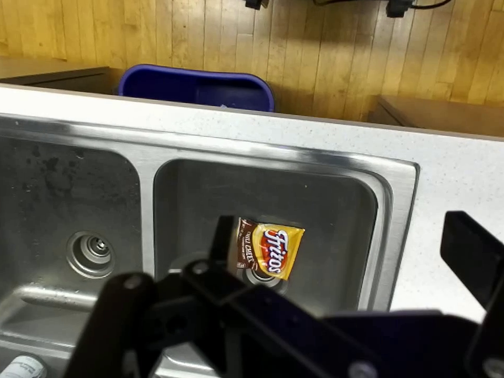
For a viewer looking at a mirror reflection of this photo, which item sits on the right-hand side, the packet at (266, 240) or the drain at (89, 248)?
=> The drain.
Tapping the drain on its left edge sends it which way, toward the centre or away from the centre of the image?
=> Toward the centre.
